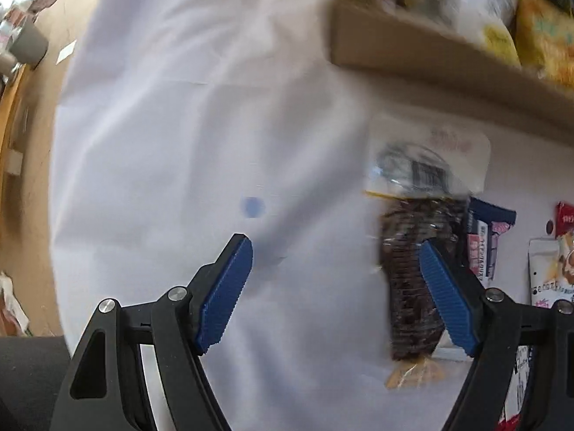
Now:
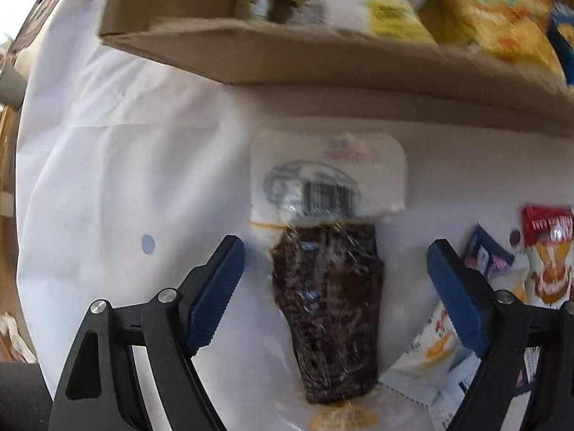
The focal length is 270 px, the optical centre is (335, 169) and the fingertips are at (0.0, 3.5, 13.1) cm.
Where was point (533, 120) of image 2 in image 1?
[568, 135]
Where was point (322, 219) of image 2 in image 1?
[428, 193]
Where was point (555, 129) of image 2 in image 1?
out of view
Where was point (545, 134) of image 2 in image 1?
out of view
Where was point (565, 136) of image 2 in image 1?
out of view
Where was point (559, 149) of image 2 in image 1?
out of view
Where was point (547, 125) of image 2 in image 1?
out of view
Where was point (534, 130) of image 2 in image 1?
[570, 143]
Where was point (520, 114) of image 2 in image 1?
[560, 129]
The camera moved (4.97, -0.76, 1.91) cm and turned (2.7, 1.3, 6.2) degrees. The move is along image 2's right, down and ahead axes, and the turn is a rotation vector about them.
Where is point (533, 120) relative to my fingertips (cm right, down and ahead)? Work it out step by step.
Match in image 1: (568, 135)
Lens distortion: too large to triangulate
Depth by eye: about 13.7 cm
Right of the camera: about 12.7 cm
Down from the camera: about -3.2 cm
From the fingertips = (right, down, depth) - fingertips = (12.7, -3.2, 13.7) - (0.0, 3.5, 13.1) = (12.7, -6.7, 0.6) cm
Between the fingers? no
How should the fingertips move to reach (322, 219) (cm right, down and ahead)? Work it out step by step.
Match in image 1: (428, 193)
Lens distortion: small
With the camera's turn undone = (428, 193) rotated by (-2.7, -1.3, -6.2) degrees = (424, 196)
Disparity in x = 424 - 322 = 102 px
Pixels from centre = 424 - 335 = 89 px
Depth = (focal length * move right - pixels from centre * move ahead) / disparity = (270 * 4.97 - 89 * 1.91) / 102 = (1341.9 - 169.99) / 102 = 1171.91 / 102 = 11.5 cm
Right of the camera = (x - centre x) * depth / focal length = (322 - 335) * 11.5 / 270 = -0.6 cm
Down from the camera = (y - centre y) * depth / focal length = (219 - 169) * 11.5 / 270 = 2.1 cm
From the fingertips = (right, down, depth) - fingertips = (-0.6, 2.1, 11.5) - (0.0, 3.5, 13.1) = (-0.6, -1.4, -1.6) cm
Between the fingers? maybe
